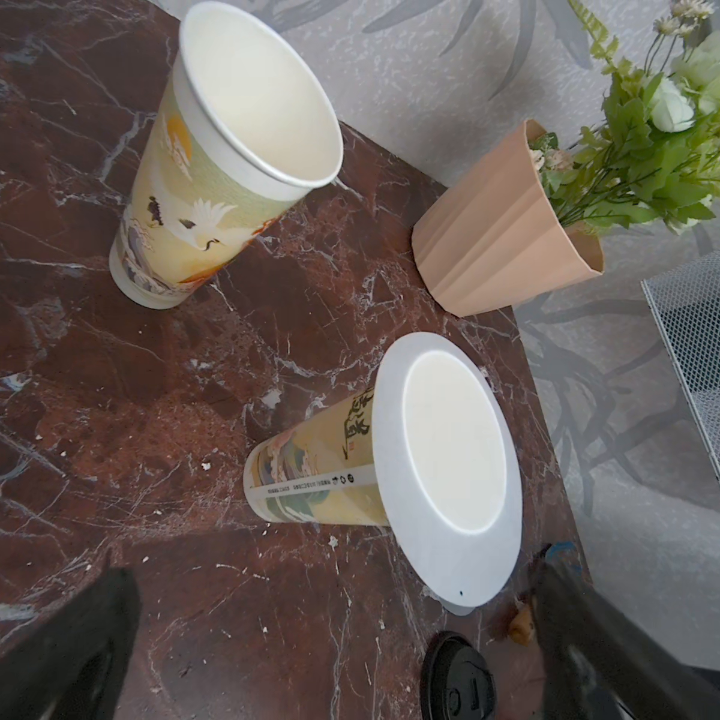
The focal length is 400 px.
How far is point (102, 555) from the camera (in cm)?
23.5
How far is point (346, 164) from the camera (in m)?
0.534
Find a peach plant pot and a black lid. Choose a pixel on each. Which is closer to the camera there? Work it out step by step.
Peach plant pot: pixel (494, 248), depth ≈ 47.7 cm
Black lid: pixel (458, 691), depth ≈ 35.8 cm
Compare the depths: 35.8 < 47.7
Closer to the camera: black lid
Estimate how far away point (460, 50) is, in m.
0.538
